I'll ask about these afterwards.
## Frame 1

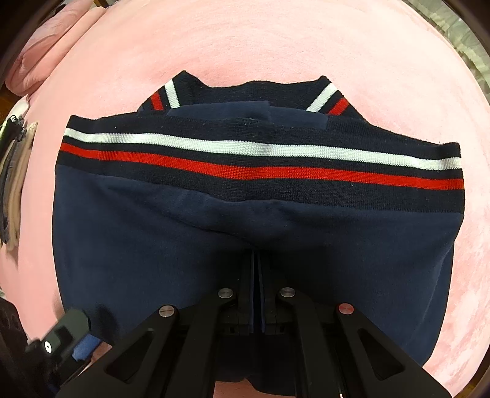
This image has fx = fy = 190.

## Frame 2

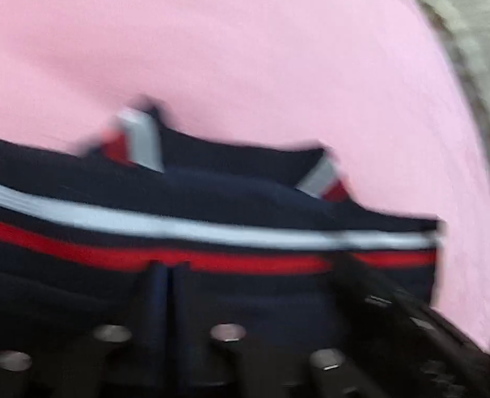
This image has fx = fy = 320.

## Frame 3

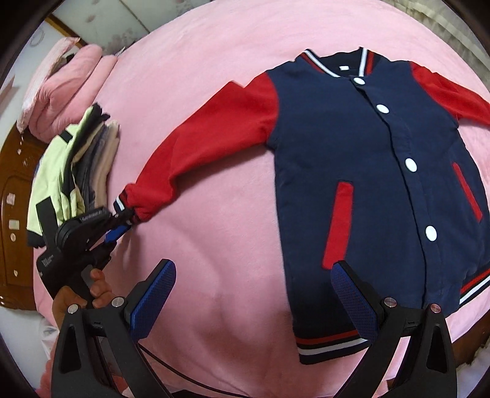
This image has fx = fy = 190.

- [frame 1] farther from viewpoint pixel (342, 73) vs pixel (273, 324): pixel (342, 73)
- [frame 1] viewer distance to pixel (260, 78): 13.7 cm
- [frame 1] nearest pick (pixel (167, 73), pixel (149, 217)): pixel (149, 217)
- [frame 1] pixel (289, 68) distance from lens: 13.7 cm
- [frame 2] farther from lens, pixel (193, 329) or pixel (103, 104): pixel (103, 104)
